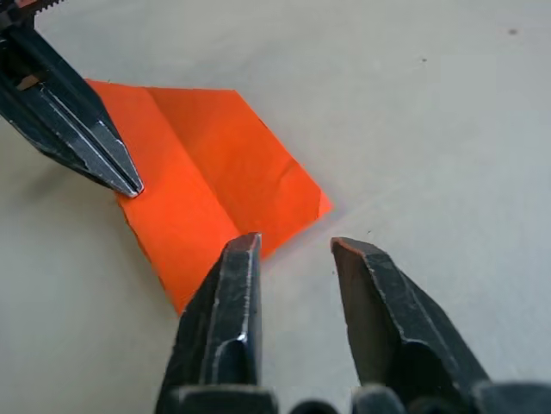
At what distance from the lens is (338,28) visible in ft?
0.643

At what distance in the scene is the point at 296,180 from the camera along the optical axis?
0.489 ft

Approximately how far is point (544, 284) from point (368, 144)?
88 mm

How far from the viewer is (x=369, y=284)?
7.3cm

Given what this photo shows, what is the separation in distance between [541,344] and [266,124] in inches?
5.56

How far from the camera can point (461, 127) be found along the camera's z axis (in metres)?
0.156

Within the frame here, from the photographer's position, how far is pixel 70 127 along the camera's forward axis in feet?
0.429

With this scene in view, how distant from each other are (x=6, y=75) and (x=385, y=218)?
16.3 centimetres

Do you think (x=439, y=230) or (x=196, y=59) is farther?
(x=196, y=59)

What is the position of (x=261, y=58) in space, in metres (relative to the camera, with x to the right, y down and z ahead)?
(-0.008, -0.084, 0.193)

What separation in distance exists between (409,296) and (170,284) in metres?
0.092

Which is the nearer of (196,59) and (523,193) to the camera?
(523,193)

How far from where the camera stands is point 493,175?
144 mm

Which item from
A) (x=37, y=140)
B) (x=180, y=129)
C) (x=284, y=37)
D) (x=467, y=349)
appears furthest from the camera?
(x=284, y=37)

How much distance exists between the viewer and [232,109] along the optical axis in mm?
169

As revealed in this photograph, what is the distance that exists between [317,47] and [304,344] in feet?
0.515

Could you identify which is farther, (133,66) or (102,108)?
(133,66)

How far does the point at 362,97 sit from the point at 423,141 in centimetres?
3.9

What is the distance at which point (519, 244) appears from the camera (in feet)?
0.426

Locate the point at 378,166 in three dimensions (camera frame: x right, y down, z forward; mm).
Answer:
(47, -17, 153)

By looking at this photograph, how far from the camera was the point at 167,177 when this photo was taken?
0.488 ft

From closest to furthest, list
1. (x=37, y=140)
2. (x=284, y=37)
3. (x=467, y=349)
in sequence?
(x=467, y=349), (x=37, y=140), (x=284, y=37)

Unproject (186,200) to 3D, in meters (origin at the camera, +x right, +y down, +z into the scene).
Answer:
(-0.038, -0.002, 0.144)
